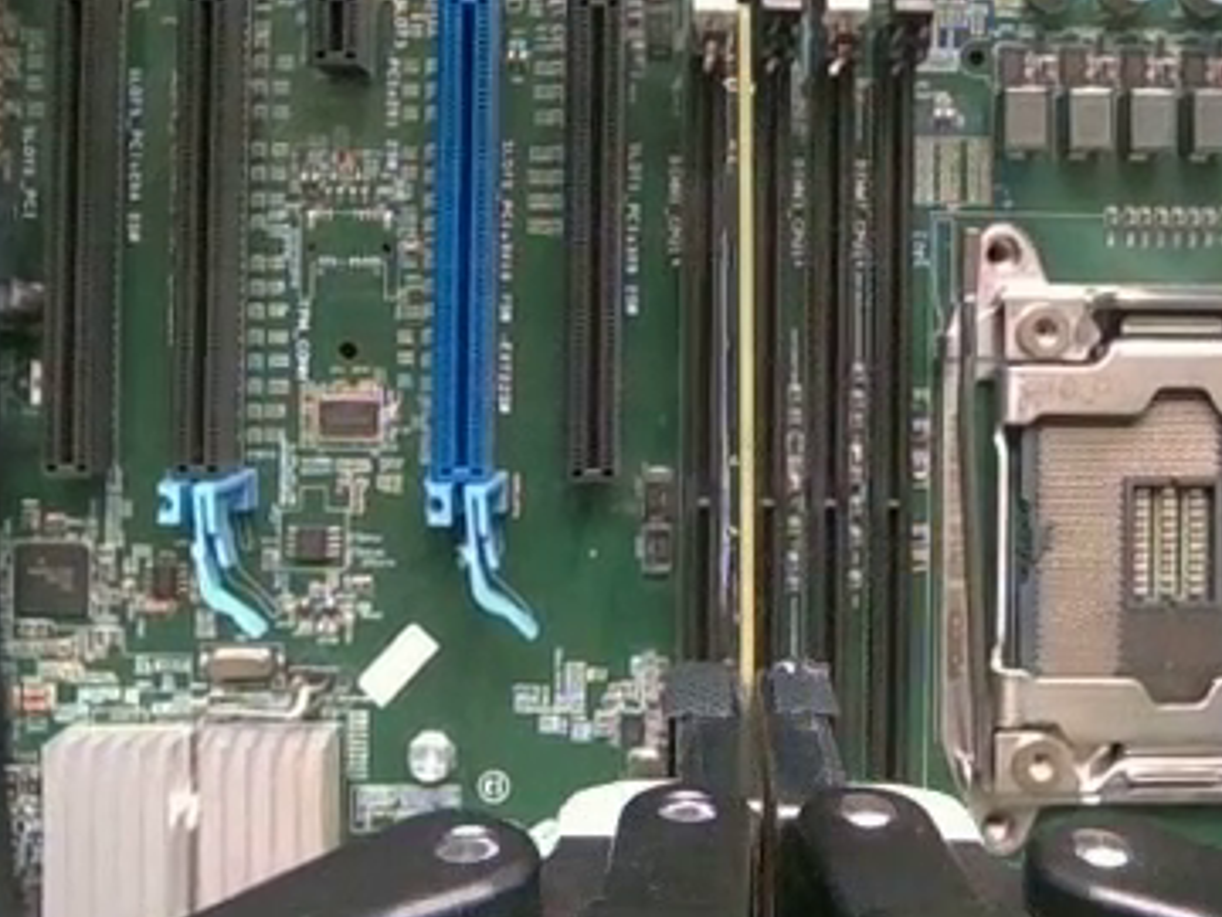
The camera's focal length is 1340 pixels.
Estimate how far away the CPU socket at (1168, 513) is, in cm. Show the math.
True size ≈ 8.4 cm
Edges: (1163, 286), (1175, 802)
Size in the image = sqrt((1175 - 1163)^2 + (802 - 286)^2) = 516 px
Depth = focal length * true size / size in the image = 1340 * 8.4 / 516 = 21.8 cm
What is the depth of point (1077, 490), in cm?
21.8
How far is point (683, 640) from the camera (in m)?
0.22
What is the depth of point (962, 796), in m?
0.22
